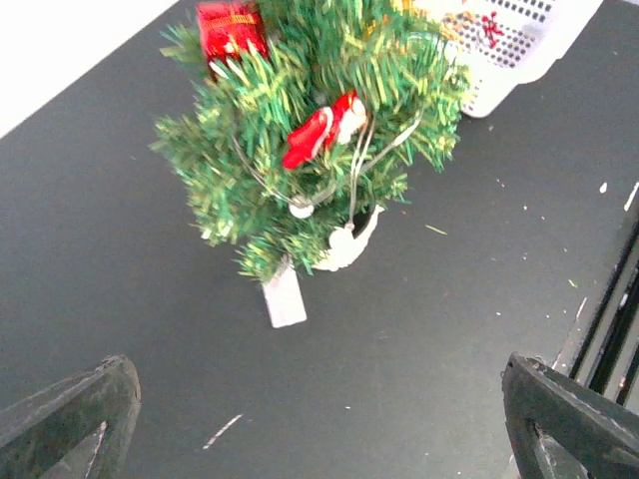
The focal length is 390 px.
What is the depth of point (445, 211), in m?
0.440
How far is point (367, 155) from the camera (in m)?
0.219
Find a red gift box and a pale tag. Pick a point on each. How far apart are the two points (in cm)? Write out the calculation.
Red gift box: pixel (230, 24), depth ≈ 20.7 cm
Pale tag: pixel (285, 296), depth ≈ 38.4 cm
Offset across the image ≈ 16.9 cm
Depth offset = 38.4 − 20.7 = 17.7 cm
Total distance = √(offset across the image² + depth offset²) = √(16.9² + 17.7²) = 24.5 cm
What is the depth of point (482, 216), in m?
0.435
